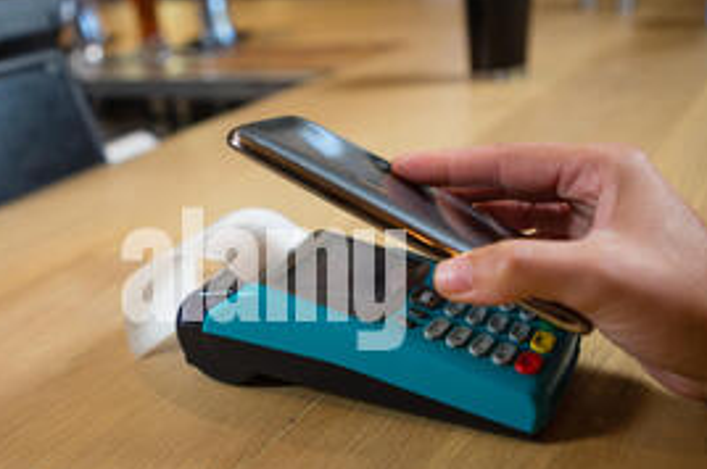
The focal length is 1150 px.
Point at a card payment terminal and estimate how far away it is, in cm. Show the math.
Pixel: (399, 375)
Edge pixels: (183, 306), (568, 375)
Size in pixels = sqrt((568 - 183)^2 + (375 - 306)^2) = 391 px
Physical size: about 16.7 cm
Distance = focal length * physical size / size in pixels = 1150 * 16.7 / 391 = 49.1 cm
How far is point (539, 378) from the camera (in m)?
0.47
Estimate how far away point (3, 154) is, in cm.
85.7
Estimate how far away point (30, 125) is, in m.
0.88
